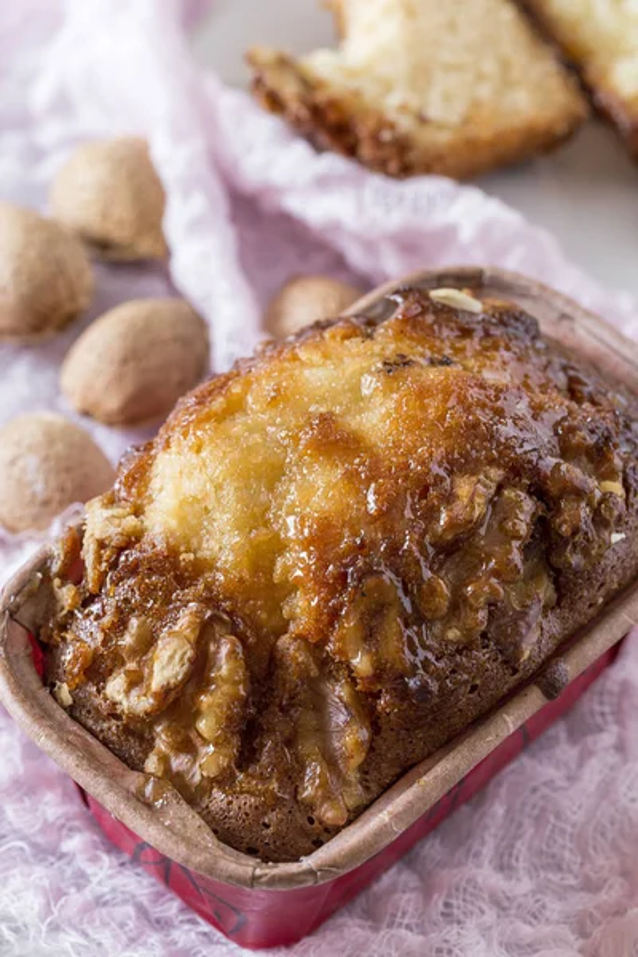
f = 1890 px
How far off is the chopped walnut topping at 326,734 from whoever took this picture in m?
0.330
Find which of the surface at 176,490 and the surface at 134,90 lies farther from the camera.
surface at 134,90
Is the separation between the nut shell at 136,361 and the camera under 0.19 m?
no
